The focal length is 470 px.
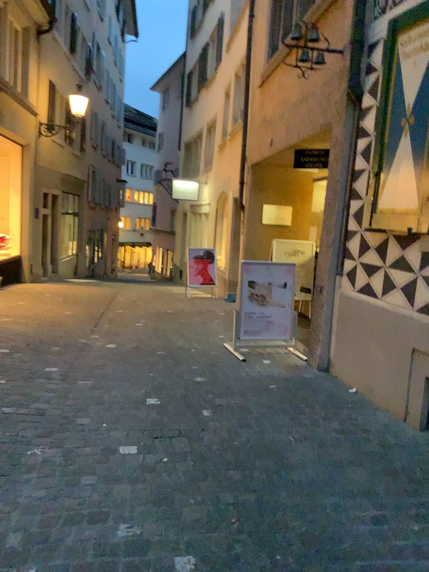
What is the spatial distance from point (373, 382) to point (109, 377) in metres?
2.19

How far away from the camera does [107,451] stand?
273 cm

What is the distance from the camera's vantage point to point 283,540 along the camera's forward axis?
6.68 ft

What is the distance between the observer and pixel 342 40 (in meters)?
4.50

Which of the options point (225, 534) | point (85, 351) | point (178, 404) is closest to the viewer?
point (225, 534)

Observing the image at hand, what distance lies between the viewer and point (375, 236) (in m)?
3.88

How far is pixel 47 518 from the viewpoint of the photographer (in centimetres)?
210

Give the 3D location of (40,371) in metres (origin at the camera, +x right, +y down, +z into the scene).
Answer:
(-1.50, 0.79, 4.10)

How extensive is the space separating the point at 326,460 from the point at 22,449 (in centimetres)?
175

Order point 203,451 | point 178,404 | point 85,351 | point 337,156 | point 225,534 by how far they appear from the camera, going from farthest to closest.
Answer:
point 85,351
point 337,156
point 178,404
point 203,451
point 225,534

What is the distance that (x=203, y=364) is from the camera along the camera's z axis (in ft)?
15.5

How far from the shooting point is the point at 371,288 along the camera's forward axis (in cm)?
393

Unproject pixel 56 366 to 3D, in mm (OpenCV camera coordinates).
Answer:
(-1420, 780, 4262)

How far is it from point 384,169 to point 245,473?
8.37ft

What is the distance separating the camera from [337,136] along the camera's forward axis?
443 cm

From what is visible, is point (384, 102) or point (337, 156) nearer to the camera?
point (384, 102)

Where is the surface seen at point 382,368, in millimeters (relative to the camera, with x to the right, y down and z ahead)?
(1318, 696, 3705)

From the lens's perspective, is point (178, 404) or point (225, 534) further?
point (178, 404)

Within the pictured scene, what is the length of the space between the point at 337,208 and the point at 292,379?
1.64 metres

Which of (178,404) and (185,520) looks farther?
(178,404)

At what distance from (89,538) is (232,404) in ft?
5.84

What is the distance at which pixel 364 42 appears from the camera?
4.14m

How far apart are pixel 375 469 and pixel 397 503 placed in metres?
0.32
